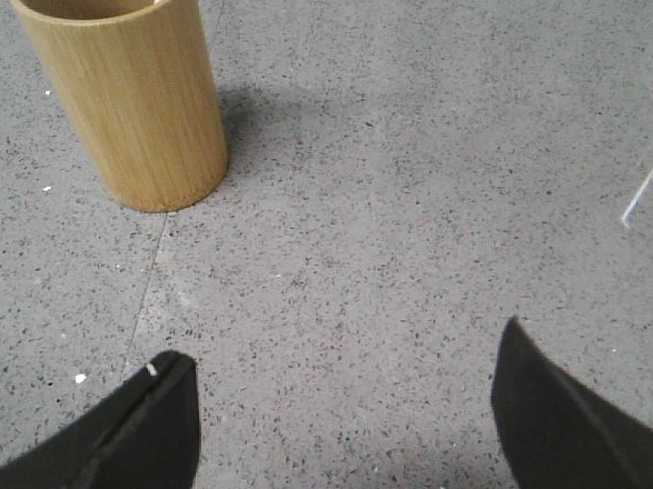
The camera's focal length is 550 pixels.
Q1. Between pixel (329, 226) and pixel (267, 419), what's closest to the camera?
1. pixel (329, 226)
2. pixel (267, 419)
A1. 2

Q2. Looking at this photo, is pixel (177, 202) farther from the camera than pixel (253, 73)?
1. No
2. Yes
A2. 1

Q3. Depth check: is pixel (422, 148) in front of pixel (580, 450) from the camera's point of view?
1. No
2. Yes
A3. 1

